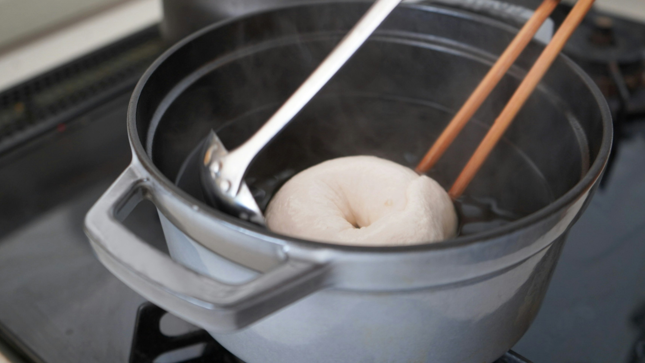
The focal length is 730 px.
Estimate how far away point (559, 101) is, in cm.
39.3
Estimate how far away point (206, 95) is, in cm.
43.2
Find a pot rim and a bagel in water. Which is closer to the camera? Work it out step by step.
Pot rim: at (374, 249), depth ≈ 27.3 cm
Bagel in water: at (362, 205), depth ≈ 40.0 cm
Depths: 27.3 < 40.0
Answer: pot rim
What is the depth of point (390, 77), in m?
0.47
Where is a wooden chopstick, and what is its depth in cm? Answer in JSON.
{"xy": [533, 79], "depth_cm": 37.7}
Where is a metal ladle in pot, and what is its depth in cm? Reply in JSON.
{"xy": [239, 160], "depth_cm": 35.5}
